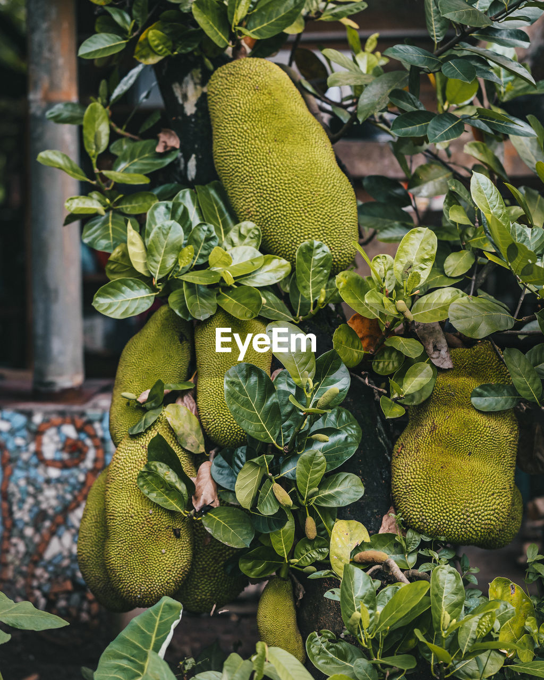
Hey, how wide's the large green jackfruit at 279,162? A rough figure will do. Reply in plain English. Around 20 centimeters across.
Can you tell whether the green leaf at 253,402 is broader than 10 centimeters? No
Please estimate the real-world length of the green leaf at 253,402, taking its longest visible dimension. A rough figure will do. Reply in plain English. Maybe 14 centimeters.
Depth estimate for the large green jackfruit at 279,162, please. A rough figure will do. Reply in plain English. The large green jackfruit at 279,162 sits about 125 centimeters away.
What's the physical length of the large green jackfruit at 279,162? A rough figure will do. Reply in plain English. It measures roughly 41 centimeters.
